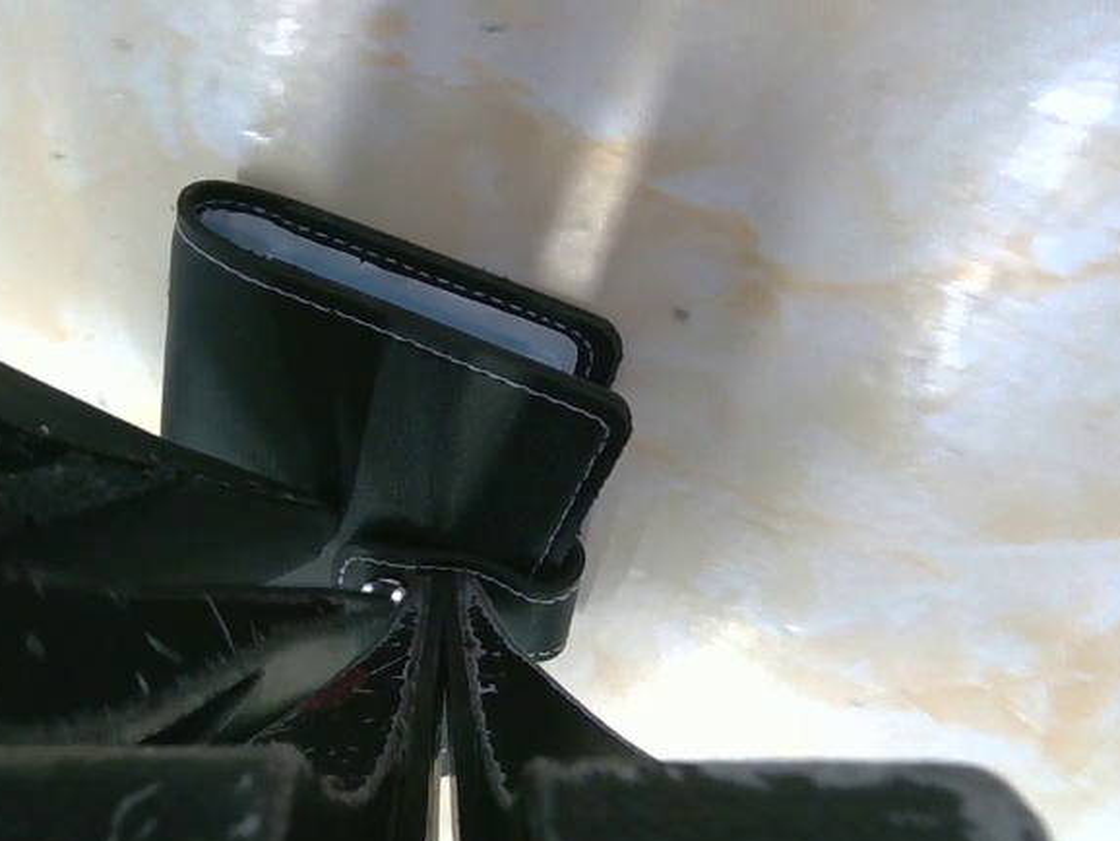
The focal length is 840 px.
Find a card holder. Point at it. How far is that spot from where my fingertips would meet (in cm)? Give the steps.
Where the fingertips would meet: pixel (445, 586), depth ≈ 14.9 cm
Card holder: pixel (390, 378), depth ≈ 13.1 cm
Ahead = object depth - fingertip depth = 13.1 - 14.9 = -1.8 cm
Right of the fingertips ≈ -0.8 cm
Down from the fingertips ≈ -3.5 cm
Total distance = sqrt(ahead^2 + right^2 + down^2) = sqrt((-1.8)^2 + (-0.8)^2 + (-3.5)^2) = 4.0 cm
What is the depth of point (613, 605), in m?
0.16
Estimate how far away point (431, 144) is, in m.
0.12
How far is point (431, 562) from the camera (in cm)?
14.6
